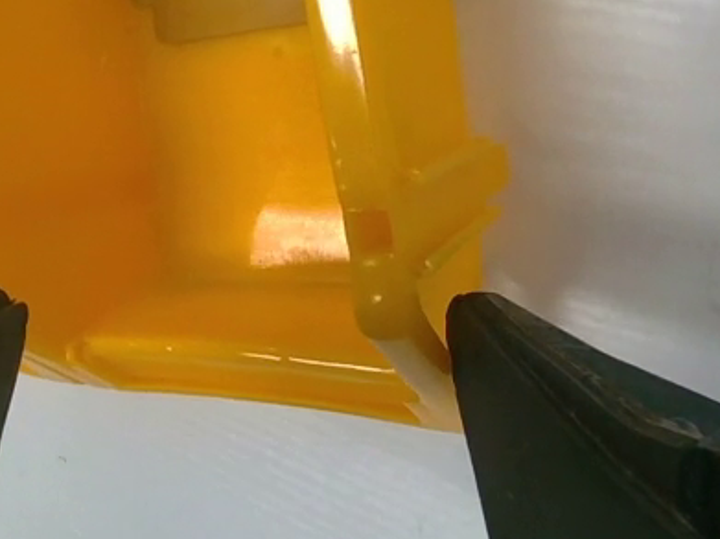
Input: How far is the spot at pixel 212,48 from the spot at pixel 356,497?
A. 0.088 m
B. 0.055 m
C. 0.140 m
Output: C
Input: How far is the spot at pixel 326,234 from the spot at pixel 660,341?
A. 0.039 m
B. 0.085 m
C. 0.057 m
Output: B
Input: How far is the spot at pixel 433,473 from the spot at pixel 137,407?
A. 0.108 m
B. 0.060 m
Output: A
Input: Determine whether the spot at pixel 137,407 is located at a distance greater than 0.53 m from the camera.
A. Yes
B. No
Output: B
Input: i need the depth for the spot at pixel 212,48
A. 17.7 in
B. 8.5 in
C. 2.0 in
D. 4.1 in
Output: B
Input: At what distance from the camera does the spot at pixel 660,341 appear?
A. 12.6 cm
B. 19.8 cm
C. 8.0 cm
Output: B
